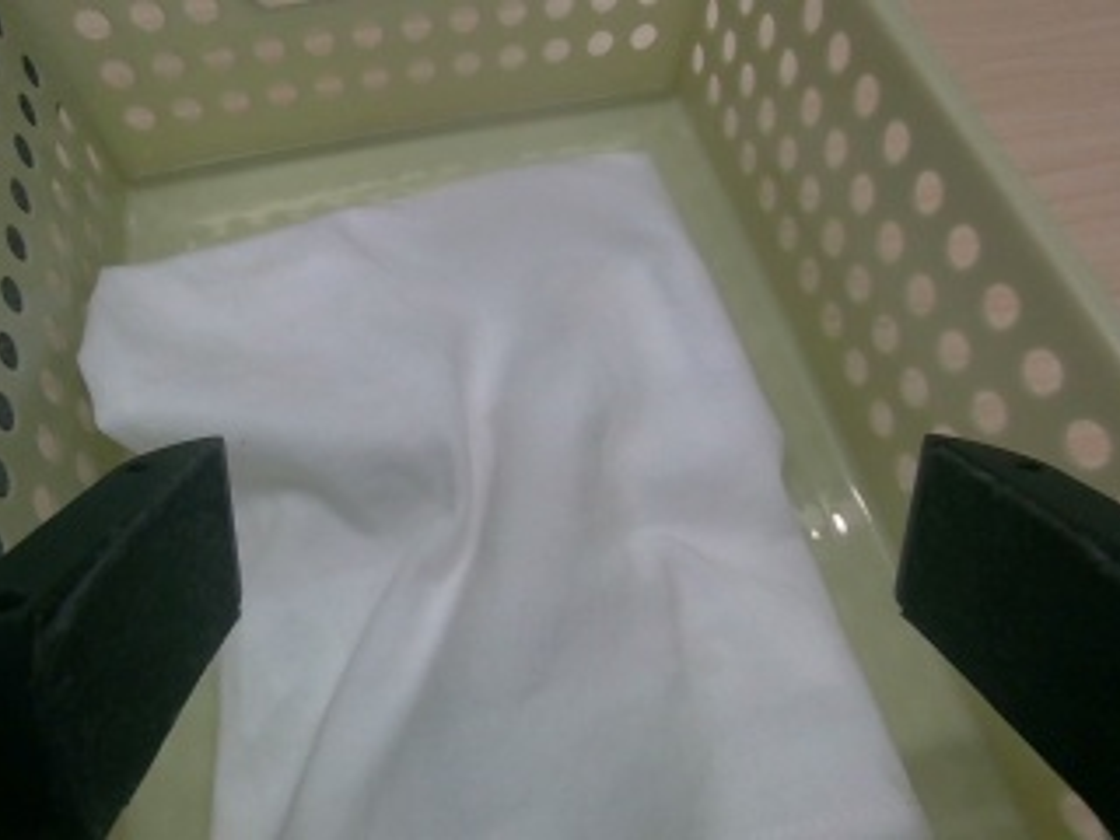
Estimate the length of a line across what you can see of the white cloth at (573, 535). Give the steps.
Real size ≈ 13.3 cm
Edge pixels: (241, 630), (780, 477)
Size in pixels = √((780 - 241)² + (630 - 477)²) = 560 px
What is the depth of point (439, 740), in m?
0.134
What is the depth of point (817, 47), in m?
0.188
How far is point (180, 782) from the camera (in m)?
0.171
